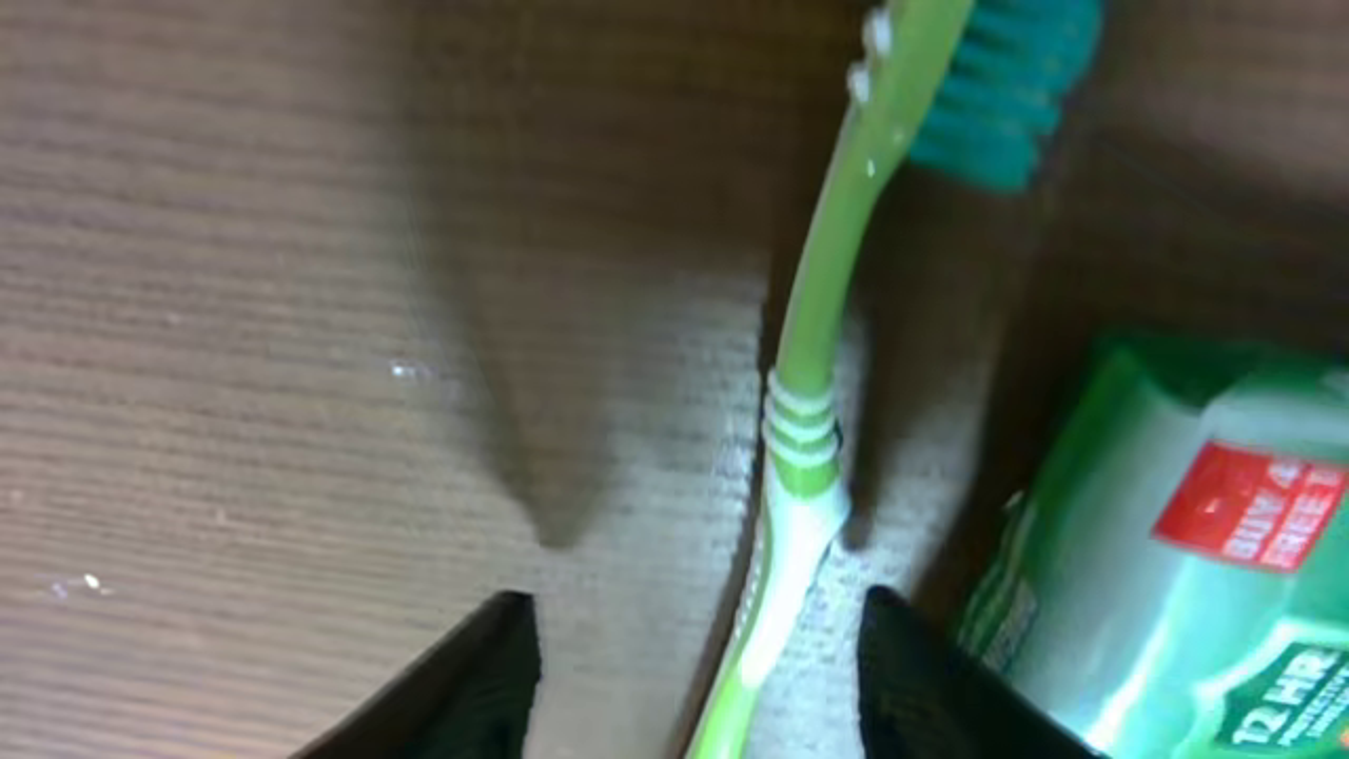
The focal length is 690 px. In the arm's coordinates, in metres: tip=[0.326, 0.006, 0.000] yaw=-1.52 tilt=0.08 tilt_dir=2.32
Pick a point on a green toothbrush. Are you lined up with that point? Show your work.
Green toothbrush: pixel (962, 81)
Where the gripper would land: (677, 561)
Offset right in the picture ≈ 0.026 m
Offset up in the picture ≈ 0.070 m
Picture right, in the arm's axes = (cos(yaw), sin(yaw)) = (cos(-1.52), sin(-1.52)) = (0.051, -0.999)
Picture up, in the arm's axes = (-sin(yaw), cos(yaw)) = (0.999, 0.051)
Move = offset right × picture right + offset up × picture up = 0.026 × (0.051, -0.999) + 0.070 × (0.999, 0.051) = (0.071, -0.022) m
Goal = tip + move = (0.326, 0.006) + (0.071, -0.022) = (0.397, -0.016) m
Length of the move = √(0.071² + (-0.022)²) = 0.074 m
Lined up (within 0.02 m)? 0.074 ≥ 0.02, so no
